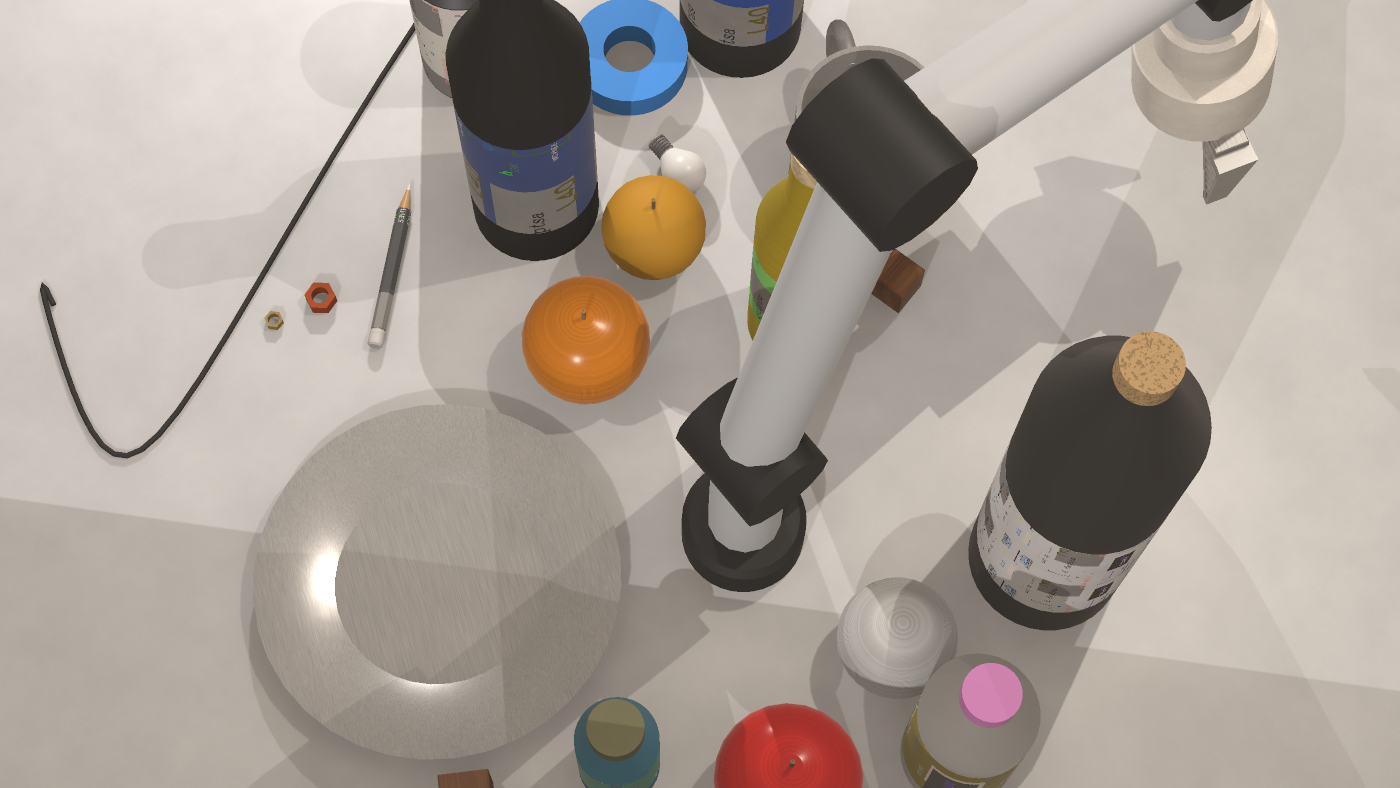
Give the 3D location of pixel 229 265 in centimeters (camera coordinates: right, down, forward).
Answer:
(-28.1, -7.7, 137.3)

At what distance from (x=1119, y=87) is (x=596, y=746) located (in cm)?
54.2

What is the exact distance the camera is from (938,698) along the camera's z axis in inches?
45.97

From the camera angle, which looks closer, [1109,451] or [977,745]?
[1109,451]

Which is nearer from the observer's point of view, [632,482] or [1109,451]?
[1109,451]

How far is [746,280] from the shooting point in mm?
1375

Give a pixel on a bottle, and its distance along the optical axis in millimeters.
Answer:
(970, 725), 1150 millimeters

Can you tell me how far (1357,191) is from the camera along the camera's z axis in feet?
4.594

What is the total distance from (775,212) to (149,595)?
420mm

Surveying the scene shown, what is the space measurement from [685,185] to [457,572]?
269 millimetres

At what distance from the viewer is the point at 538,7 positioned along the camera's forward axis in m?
1.157

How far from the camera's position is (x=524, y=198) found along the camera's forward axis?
1.294m

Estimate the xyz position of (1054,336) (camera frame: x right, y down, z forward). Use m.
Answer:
(0.210, -0.034, 1.365)

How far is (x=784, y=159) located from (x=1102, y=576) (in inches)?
13.78

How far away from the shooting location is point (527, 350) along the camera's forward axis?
4.289ft

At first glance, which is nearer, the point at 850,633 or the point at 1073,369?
the point at 1073,369

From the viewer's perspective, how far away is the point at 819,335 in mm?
1028

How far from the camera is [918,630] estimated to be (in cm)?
123.5
